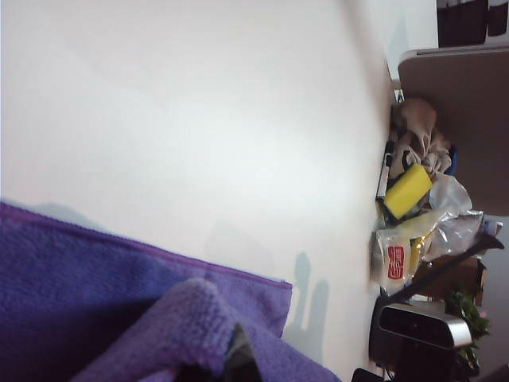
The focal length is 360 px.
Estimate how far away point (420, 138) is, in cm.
75.6
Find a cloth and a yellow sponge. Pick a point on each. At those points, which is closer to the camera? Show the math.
Cloth: at (95, 303), depth ~ 16.9 cm
Yellow sponge: at (406, 191), depth ~ 74.4 cm
Comparison: 16.9 < 74.4
Closer to the camera: cloth
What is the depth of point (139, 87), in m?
0.183
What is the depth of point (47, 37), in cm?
14.1
